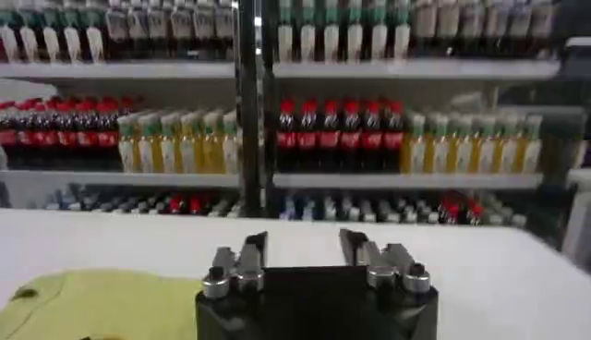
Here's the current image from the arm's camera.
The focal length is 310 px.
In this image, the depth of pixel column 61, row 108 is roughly 42 in.
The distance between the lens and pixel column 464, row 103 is 51 in.
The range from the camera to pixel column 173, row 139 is 41 in.
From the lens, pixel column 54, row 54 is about 40 in away.
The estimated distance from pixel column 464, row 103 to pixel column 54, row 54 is 61 in.
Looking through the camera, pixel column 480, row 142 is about 39 in away.
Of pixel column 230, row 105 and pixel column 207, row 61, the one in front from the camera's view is pixel column 207, row 61.
